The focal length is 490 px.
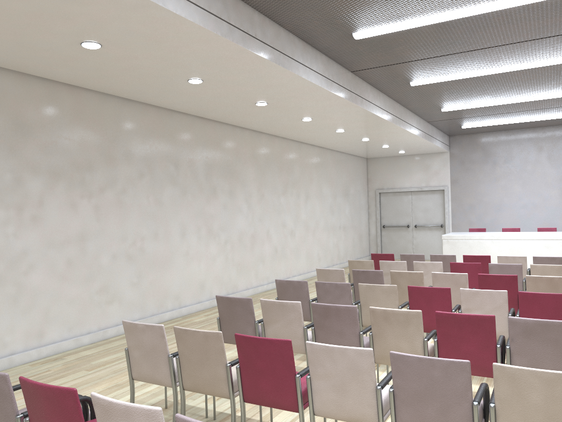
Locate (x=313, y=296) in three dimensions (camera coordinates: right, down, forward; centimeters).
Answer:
(66, 172, 981)

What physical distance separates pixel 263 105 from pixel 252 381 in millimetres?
5464

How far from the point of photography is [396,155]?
16273mm

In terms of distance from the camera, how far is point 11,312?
18.9 ft

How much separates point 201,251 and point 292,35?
14.1ft

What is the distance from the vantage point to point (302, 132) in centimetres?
1097

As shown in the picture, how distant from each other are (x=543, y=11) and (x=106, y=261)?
6.52 metres

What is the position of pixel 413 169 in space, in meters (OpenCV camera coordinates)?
(4.39, -1.39, 16.14)

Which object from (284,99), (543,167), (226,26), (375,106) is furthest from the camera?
(543,167)

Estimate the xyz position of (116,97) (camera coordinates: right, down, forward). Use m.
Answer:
(-2.44, -1.69, 7.23)

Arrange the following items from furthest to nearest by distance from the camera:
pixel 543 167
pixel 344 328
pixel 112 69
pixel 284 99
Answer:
pixel 543 167 → pixel 284 99 → pixel 112 69 → pixel 344 328

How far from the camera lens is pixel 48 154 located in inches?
245

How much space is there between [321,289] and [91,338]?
3.30 meters

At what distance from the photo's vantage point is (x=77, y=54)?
5.29 meters

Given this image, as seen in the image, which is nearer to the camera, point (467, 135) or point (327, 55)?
point (327, 55)

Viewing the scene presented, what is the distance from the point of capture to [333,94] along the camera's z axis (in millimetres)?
7437

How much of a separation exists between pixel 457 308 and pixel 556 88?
21.6ft

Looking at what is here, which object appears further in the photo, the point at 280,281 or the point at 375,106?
the point at 375,106

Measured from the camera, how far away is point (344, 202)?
1504 centimetres

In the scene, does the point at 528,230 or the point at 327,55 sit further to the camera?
the point at 528,230

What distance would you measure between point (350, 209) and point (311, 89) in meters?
8.69

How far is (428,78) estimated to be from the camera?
8.56m

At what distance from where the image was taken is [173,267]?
821cm
